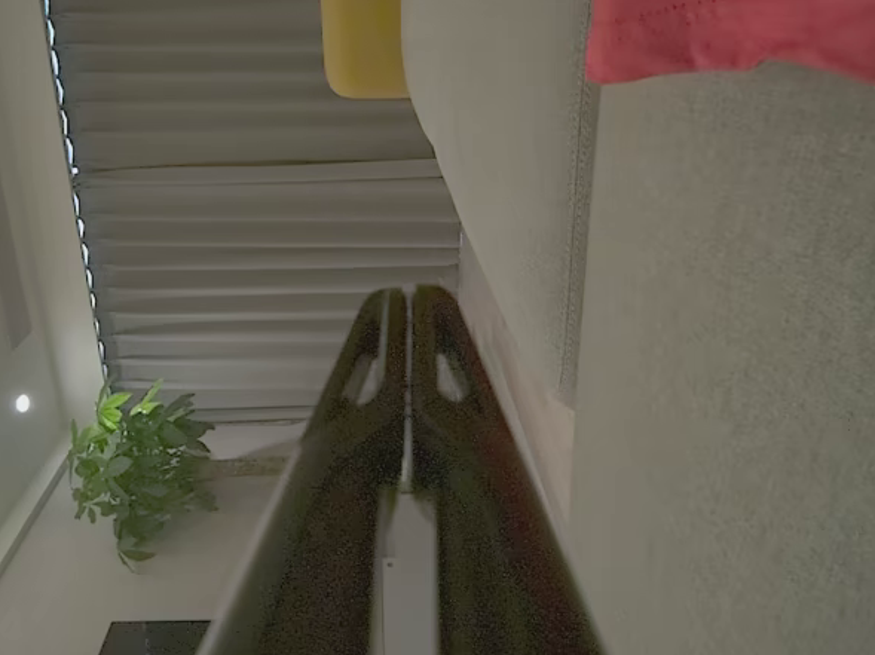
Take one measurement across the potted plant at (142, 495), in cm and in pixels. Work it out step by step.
True size ≈ 73.9 cm
Opposite edges: (136, 401), (146, 558)
Size in pixels = √((146 − 136)² + (558 − 401)²) = 157 px
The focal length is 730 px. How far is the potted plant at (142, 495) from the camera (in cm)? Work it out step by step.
Distance from the camera = focal length × true size ÷ size in pixels = 730 × 73.9 ÷ 157 = 343.6 cm
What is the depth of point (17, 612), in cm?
308.6
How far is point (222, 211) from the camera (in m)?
3.925
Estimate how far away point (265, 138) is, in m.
3.798
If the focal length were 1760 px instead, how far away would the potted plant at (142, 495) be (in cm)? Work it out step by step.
Distance from the camera = focal length × true size ÷ size in pixels = 1760 × 73.9 ÷ 157 = 828.4 cm
